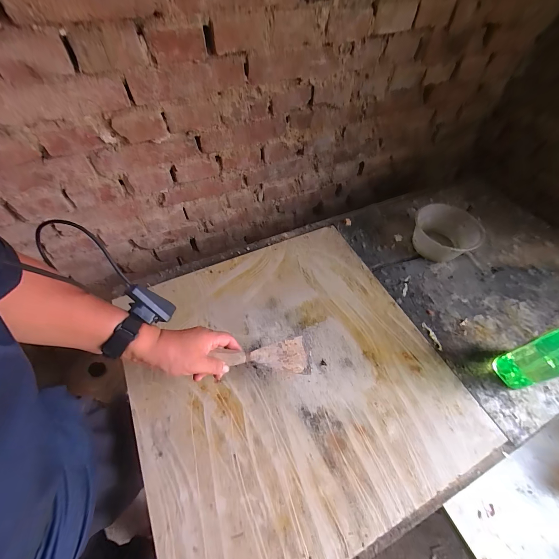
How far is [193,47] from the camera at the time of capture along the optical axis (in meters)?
0.53

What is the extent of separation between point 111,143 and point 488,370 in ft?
3.08

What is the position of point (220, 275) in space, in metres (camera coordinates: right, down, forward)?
(-0.147, -0.010, 0.678)

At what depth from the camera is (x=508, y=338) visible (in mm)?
603

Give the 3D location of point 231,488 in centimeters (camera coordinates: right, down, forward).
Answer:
(-7.9, 33.9, 44.5)

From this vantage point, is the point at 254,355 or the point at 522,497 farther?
the point at 522,497

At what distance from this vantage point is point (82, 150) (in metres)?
0.59

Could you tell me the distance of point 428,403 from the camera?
52.6cm

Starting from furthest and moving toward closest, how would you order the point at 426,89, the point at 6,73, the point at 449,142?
the point at 449,142, the point at 426,89, the point at 6,73

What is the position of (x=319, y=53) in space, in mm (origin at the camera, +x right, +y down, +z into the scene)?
(90, -510, 619)

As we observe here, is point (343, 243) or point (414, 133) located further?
point (414, 133)

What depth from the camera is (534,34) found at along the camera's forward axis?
771 millimetres

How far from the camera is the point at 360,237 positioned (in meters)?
0.77

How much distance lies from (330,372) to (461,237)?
1.818ft

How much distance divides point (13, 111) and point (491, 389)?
3.394ft

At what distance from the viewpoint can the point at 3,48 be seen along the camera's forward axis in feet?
1.43

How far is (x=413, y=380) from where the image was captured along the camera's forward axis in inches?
21.65

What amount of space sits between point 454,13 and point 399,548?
1513 mm

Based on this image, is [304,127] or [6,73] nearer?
[6,73]

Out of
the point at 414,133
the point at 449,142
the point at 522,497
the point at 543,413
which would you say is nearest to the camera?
the point at 543,413

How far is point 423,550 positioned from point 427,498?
71.9 cm

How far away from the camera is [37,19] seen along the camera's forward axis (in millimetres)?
430

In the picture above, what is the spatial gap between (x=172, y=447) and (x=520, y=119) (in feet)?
4.40
